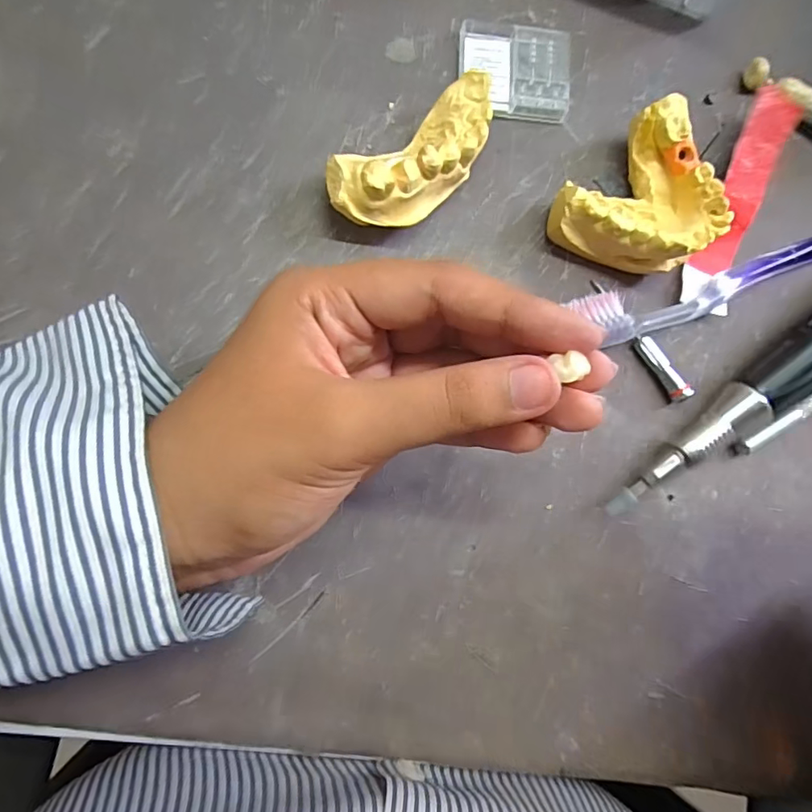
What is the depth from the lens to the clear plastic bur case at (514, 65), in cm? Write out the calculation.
Edge pixels: (458, 72), (570, 72)
True size across the line of sight ≈ 4.5 cm
Size in the image = 570 - 458 = 112 px
Focal length ≈ 510 px
Distance = focal length × true size / size in the image = 510 × 4.5 / 112 = 20.5 cm
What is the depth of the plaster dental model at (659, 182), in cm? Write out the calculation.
Edge pixels: (545, 234), (693, 133)
True size across the line of sight ≈ 6.9 cm
Size in the image = √((693 - 545)² + (234 - 133)²) = 179 px
Distance = focal length × true size / size in the image = 510 × 6.9 / 179 = 19.7 cm
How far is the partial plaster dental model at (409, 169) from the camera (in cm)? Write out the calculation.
Edge pixels: (329, 204), (491, 103)
True size across the line of sight ≈ 7.0 cm
Size in the image = √((491 - 329)² + (204 - 103)²) = 191 px
Distance = focal length × true size / size in the image = 510 × 7.0 / 191 = 18.7 cm
